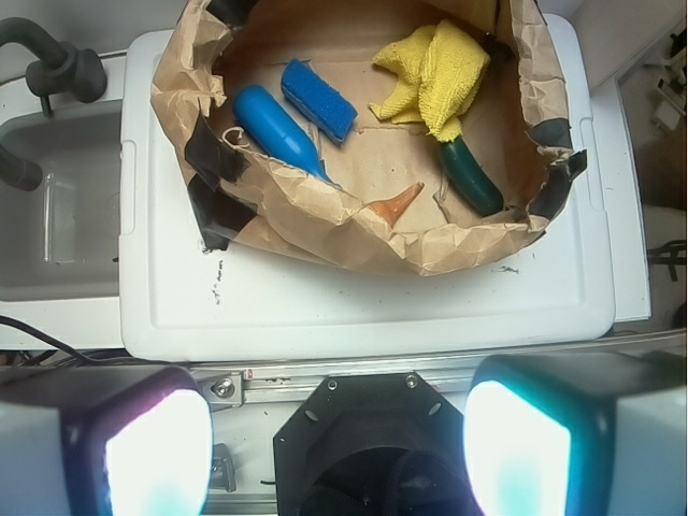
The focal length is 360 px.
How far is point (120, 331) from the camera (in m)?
0.309
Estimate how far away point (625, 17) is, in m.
0.241
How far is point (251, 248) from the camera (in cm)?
30.4
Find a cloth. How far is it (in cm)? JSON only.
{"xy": [435, 73], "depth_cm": 25.8}
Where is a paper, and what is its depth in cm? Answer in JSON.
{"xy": [323, 204], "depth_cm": 18.5}
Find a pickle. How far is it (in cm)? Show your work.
Location: (471, 178)
Opposite edges: (454, 189), (482, 169)
Size in the image = √((482 - 454)² + (189 - 169)²) = 34 px
Physical size ≈ 2.6 cm
Depth = focal length × physical size / size in the image = 360 × 2.6 / 34 = 27.5 cm
